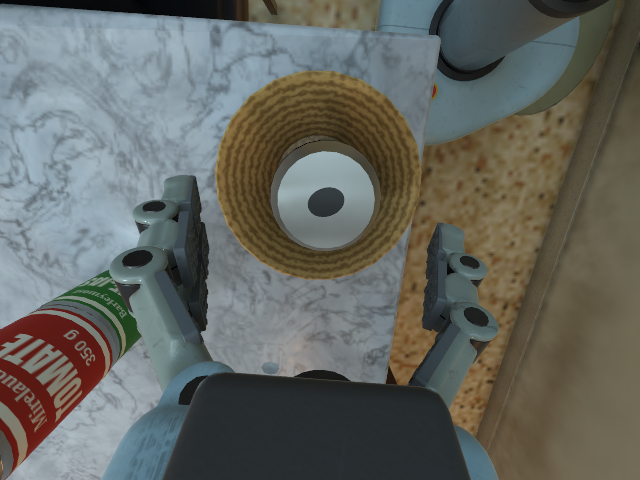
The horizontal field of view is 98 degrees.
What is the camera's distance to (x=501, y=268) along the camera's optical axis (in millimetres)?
1113

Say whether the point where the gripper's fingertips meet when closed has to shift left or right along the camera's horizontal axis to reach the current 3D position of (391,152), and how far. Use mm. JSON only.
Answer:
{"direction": "right", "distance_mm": 58}

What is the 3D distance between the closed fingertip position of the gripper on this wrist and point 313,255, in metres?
0.110

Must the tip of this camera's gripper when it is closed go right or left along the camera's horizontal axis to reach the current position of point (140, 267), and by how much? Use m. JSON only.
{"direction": "left", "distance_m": 0.051}

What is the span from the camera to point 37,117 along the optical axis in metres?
0.259

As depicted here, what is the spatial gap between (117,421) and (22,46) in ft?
1.385

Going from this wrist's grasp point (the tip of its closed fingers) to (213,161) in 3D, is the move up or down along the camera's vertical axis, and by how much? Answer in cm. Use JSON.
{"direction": "up", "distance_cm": 6.9}

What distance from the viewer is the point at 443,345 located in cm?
8.4

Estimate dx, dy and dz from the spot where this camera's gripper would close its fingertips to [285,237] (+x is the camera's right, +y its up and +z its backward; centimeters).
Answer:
(-3.1, -0.5, -11.2)

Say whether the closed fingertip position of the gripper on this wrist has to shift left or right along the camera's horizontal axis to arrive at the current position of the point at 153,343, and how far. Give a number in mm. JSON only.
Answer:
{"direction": "left", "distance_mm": 40}

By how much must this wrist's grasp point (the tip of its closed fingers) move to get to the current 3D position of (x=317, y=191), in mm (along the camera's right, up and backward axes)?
(-1, 19, -8)

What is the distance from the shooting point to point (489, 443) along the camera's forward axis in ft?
4.172

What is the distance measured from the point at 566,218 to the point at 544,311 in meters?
0.353

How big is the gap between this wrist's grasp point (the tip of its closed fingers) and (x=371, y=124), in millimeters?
122

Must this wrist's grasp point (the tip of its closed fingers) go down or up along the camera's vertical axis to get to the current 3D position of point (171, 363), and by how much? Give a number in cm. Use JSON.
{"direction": "down", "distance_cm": 3.5}

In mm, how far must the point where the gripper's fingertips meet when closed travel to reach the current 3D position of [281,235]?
117

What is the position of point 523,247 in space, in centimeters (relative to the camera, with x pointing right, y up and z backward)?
(79.0, -2.9, -108.7)

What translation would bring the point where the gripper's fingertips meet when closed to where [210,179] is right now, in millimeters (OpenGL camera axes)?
(-107, 52, -130)

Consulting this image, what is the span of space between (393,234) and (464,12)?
0.565m

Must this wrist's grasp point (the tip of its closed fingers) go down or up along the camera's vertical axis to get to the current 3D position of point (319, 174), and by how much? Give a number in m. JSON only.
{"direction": "up", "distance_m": 0.028}
